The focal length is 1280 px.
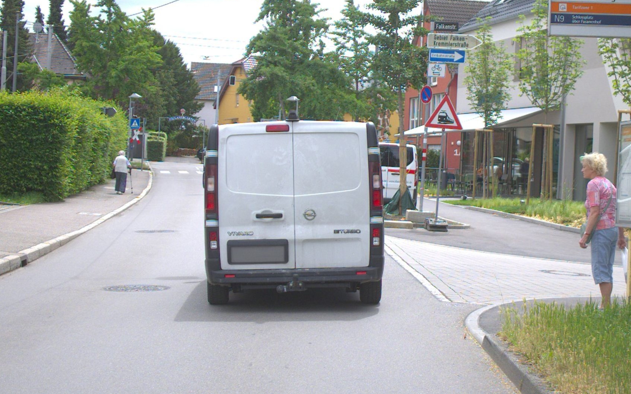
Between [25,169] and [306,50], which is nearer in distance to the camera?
[25,169]

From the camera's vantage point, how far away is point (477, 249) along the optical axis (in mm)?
23865

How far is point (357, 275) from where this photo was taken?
12.5 meters

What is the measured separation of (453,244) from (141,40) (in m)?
55.0

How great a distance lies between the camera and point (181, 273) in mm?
17743

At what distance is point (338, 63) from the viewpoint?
76232 mm

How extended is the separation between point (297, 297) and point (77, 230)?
13.5m

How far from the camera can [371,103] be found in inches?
3014

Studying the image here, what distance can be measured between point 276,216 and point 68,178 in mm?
21675

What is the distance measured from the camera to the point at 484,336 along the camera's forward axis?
36.5 feet

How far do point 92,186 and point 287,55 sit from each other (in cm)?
3128

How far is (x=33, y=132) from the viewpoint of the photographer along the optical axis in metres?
32.4

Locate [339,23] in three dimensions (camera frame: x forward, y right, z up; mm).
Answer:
(75571, 1453, 10217)

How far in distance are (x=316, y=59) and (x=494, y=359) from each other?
6810 cm

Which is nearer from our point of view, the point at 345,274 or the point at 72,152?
the point at 345,274

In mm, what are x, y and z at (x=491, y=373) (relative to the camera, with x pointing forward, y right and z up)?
(9438, 1301, -1297)

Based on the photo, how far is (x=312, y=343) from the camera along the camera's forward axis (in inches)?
434

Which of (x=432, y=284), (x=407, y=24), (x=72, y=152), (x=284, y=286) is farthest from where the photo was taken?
(x=72, y=152)

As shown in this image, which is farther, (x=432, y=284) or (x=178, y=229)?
(x=178, y=229)

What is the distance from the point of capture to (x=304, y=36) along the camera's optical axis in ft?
251

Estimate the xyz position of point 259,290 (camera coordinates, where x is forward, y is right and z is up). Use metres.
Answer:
(12.49, -0.55, -0.91)

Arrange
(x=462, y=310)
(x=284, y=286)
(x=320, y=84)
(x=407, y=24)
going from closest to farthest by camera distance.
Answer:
(x=284, y=286) → (x=462, y=310) → (x=407, y=24) → (x=320, y=84)

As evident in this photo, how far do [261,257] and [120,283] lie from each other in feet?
14.5
